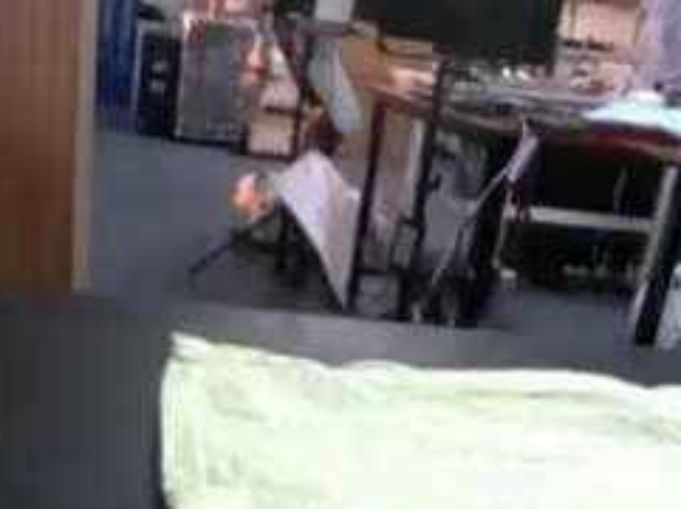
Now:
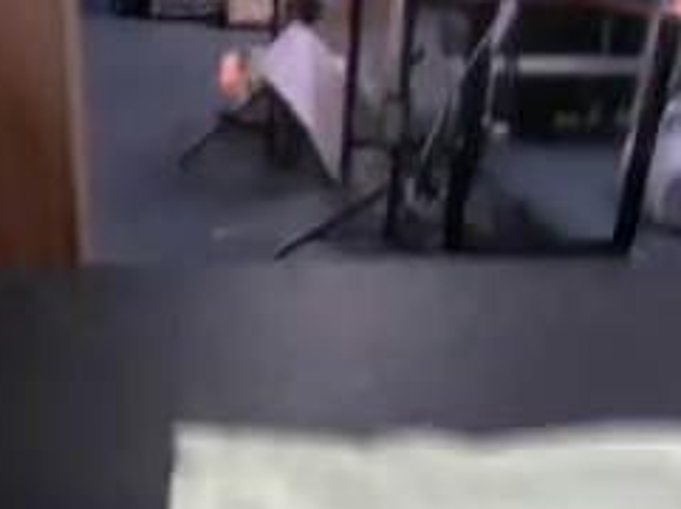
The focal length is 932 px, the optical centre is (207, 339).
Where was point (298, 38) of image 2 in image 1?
[315, 164]
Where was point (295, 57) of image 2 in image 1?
[311, 181]
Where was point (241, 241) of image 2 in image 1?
hidden
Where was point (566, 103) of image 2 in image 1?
[575, 257]
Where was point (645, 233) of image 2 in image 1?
hidden
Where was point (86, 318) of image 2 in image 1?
[56, 339]
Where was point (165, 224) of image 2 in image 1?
hidden
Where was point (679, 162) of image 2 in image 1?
out of view
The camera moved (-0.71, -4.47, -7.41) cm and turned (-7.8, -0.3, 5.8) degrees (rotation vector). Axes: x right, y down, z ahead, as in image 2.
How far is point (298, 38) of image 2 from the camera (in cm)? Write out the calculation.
In image 1: (315, 164)
Lens distortion: small
Corrected for the turn = (315, 164) rotated by (7.8, 0.3, -5.8) degrees = (299, 18)
Disparity in y = 18 − 38 = -20 px
Pixels from centre = 18 − 339 = -321 px
Depth = (focal length × move down − pixels from centre × move ahead) ÷ disparity = (932 × (-4.47) − (-321) × (-7.41)) ÷ (-20) = (-4166.04 − 2378.61) ÷ (-20) = -6544.65 ÷ (-20) = 327.2 cm
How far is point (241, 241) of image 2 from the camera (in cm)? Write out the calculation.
In image 1: hidden, so can't triangulate
Estimated depth ≈ 276.2 cm
